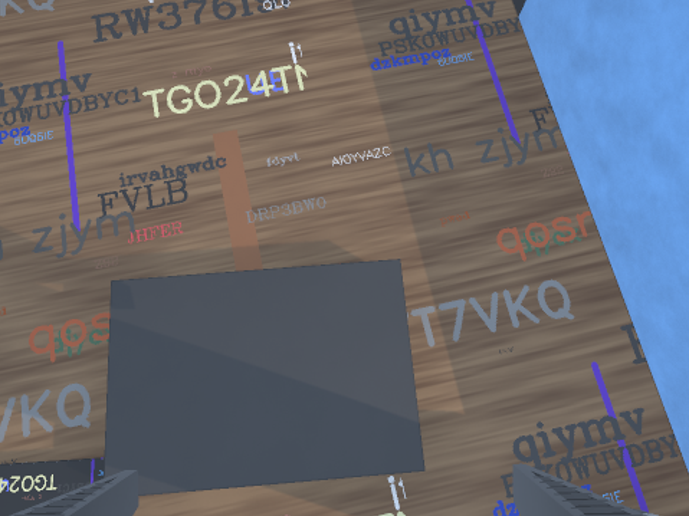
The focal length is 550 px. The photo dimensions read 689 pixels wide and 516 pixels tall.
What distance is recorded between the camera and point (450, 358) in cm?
33.0

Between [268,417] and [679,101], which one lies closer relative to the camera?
[268,417]

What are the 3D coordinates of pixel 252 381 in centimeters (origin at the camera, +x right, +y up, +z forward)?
(-4.7, -6.3, 28.2)

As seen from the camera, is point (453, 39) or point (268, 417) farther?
point (453, 39)

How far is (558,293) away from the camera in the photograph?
0.34 metres

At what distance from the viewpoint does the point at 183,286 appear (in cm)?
29.4

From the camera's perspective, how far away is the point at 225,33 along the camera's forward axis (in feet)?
1.27

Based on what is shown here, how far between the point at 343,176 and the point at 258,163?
0.06 meters

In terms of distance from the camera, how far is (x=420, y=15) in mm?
395

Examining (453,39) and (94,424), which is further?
(453,39)

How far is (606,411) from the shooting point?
32.4cm

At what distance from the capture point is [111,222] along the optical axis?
34.8cm

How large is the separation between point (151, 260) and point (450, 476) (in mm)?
217

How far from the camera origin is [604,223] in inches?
36.18

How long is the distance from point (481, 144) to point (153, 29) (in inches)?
9.56

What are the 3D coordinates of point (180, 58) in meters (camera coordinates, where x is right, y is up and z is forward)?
(-0.114, 0.139, 0.381)

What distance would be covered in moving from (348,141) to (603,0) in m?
0.64

